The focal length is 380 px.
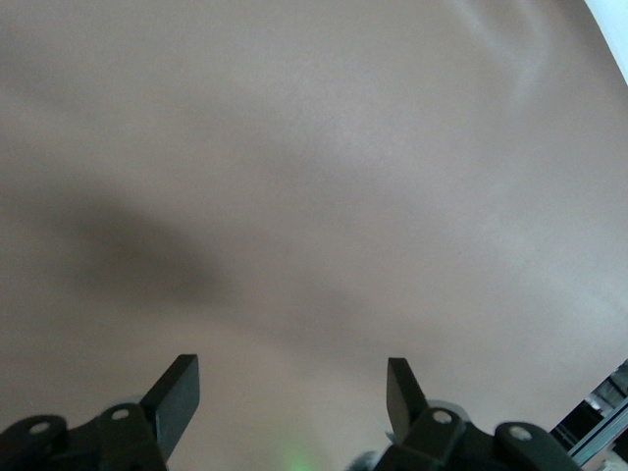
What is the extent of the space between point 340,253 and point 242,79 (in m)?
0.239

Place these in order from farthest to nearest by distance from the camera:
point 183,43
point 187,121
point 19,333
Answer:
point 19,333 > point 187,121 > point 183,43

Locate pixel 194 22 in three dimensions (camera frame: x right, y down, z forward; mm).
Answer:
(-101, -181, 313)

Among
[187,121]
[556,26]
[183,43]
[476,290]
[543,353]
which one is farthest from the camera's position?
[543,353]

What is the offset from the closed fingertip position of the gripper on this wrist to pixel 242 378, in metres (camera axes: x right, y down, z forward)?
(-0.093, 0.131, 0.364)

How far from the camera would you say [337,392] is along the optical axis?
631 mm

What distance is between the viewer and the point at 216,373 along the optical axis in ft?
1.658

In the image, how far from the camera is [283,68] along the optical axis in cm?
35.6

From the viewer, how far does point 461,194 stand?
52.5 centimetres

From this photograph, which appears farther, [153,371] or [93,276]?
[153,371]

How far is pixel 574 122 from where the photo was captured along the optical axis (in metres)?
0.542

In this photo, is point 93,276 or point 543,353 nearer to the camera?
point 93,276

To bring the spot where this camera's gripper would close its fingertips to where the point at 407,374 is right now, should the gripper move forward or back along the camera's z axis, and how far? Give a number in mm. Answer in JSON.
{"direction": "back", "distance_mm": 27}

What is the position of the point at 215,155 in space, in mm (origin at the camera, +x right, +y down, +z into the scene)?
(-99, -82, 371)

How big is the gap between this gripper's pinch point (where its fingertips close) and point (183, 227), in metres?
0.273

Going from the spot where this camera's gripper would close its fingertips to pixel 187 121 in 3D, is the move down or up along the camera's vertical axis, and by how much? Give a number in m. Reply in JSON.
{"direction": "up", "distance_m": 0.171}

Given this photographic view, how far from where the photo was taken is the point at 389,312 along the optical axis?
0.584 meters

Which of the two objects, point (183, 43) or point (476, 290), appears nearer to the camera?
point (183, 43)

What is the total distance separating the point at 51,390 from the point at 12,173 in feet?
0.831

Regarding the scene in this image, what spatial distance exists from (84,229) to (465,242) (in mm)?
497

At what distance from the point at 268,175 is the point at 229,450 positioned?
0.453m

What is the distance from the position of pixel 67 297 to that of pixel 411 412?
387mm

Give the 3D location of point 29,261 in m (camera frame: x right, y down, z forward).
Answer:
(-0.268, 0.020, 0.352)

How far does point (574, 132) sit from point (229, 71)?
0.504 metres

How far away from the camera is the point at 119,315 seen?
1.353 ft

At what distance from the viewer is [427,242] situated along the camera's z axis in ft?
1.783

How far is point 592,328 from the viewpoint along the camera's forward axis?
915 mm
